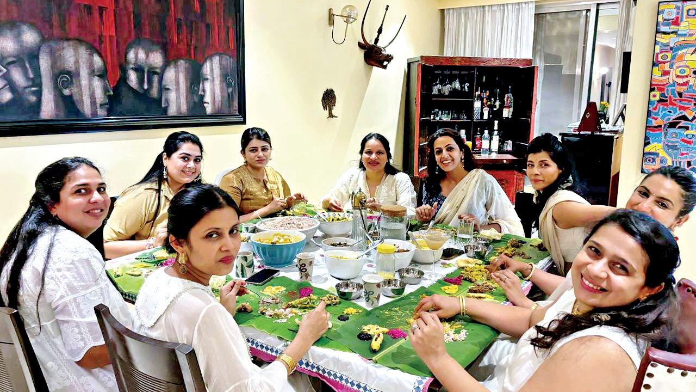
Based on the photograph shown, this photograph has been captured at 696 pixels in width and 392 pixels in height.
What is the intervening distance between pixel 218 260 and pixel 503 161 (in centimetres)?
497

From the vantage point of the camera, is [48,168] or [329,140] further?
[329,140]

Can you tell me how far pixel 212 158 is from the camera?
3.78 metres

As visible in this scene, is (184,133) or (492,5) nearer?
(184,133)

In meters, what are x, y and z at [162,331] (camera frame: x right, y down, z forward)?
(-0.48, 0.35, 1.16)

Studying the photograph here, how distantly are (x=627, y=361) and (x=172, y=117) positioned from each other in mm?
3249

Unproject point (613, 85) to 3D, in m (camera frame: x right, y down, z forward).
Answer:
(3.05, -1.26, 5.20)

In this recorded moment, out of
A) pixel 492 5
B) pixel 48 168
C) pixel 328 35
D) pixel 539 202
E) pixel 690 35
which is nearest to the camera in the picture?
pixel 48 168

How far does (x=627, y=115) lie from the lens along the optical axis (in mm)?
3549

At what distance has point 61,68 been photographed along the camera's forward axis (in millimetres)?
2758

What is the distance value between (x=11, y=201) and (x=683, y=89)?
4584mm

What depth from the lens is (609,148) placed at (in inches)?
167

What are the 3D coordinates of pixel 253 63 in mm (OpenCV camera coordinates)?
(-832, -1162, 3969)

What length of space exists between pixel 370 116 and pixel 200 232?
442 centimetres

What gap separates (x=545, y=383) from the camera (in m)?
1.02

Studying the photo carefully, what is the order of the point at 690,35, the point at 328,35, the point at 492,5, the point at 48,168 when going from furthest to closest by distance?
the point at 492,5 > the point at 328,35 > the point at 690,35 > the point at 48,168

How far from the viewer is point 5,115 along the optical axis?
2578mm

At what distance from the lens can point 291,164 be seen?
4.54 meters

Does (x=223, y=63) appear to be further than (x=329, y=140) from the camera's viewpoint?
No

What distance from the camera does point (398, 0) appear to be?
5.58 m

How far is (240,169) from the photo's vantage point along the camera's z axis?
3.26 metres

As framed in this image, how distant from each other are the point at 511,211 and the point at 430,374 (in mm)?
1951

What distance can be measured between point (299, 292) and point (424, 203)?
1.77 meters
